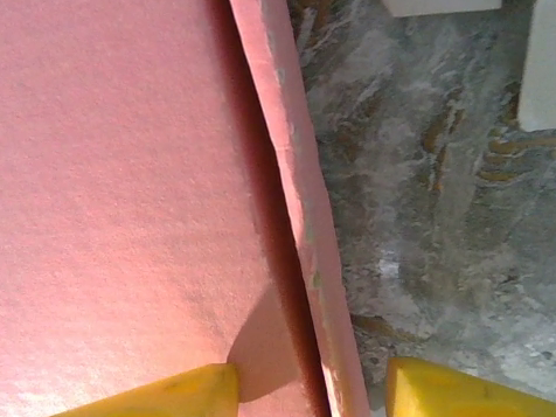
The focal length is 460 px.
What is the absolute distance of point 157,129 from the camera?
0.090 metres

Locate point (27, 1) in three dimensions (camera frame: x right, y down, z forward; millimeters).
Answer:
(-47, -39, 89)

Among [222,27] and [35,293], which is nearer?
[222,27]

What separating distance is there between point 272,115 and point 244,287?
3.8 centimetres

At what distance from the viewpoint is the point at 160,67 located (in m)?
0.086

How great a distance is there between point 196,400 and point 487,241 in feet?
0.215

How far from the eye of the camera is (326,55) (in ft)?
0.290

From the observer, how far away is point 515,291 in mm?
97

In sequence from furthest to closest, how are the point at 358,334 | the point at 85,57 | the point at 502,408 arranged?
the point at 358,334 > the point at 85,57 > the point at 502,408

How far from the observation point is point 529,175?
0.086 meters

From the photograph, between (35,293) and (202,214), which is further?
(35,293)

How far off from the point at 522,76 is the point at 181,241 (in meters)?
0.074

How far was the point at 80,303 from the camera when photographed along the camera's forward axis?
113 mm

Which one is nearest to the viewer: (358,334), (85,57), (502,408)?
(502,408)

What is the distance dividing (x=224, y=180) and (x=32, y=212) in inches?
1.91

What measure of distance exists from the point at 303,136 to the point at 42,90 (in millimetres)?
54

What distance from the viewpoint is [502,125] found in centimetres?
8.4

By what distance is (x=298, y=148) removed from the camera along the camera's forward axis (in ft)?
0.268

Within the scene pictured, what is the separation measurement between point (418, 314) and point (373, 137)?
4.5 cm

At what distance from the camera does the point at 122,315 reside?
4.34 inches

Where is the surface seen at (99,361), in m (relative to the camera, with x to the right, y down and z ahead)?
(-0.045, 0.039, 0.118)

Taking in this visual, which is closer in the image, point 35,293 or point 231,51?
point 231,51

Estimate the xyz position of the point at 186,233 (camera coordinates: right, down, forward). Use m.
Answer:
(-0.019, 0.005, 0.097)
